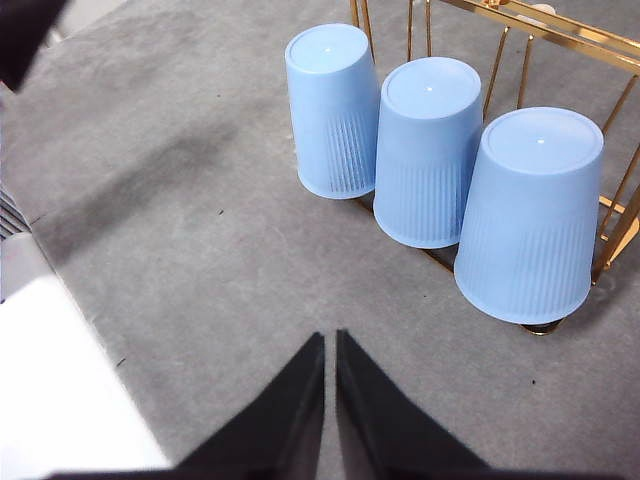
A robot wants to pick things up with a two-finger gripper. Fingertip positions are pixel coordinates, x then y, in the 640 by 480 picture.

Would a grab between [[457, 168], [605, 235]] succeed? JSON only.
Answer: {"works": true}

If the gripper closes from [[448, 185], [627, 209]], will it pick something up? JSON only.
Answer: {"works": true}

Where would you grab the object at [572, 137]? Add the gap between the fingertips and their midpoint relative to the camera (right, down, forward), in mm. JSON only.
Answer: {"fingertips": [[453, 215], [620, 195]], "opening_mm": 82, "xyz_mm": [108, -17, 237]}

